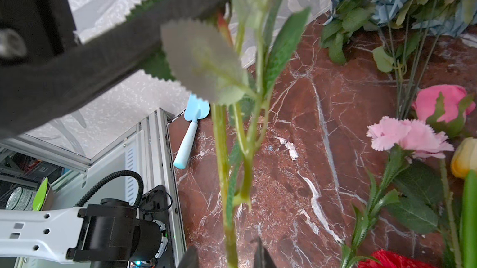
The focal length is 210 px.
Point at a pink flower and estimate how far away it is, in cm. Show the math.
Pixel: (412, 134)
Endpoints: (409, 150), (412, 120)
Span in the image = √((412 - 409)² + (150 - 120)²) = 30 px
Physical span ≈ 3.0 cm
Depth = focal length · physical span / span in the image = 210 · 3.0 / 30 = 21.0 cm
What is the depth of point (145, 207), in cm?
43.2
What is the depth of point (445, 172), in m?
0.225
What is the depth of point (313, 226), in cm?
28.7
